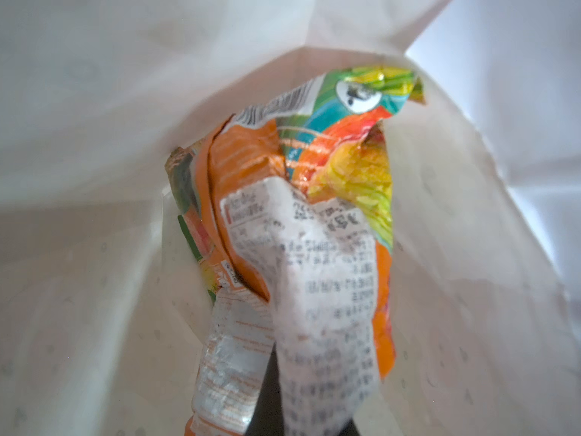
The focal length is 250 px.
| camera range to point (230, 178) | 2.6 inches |
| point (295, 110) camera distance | 2.5 inches |
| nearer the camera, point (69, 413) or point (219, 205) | Point (219, 205) |
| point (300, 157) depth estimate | 2.4 inches |
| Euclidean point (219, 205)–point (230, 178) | 0.3 inches |
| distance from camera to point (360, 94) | 2.4 inches |
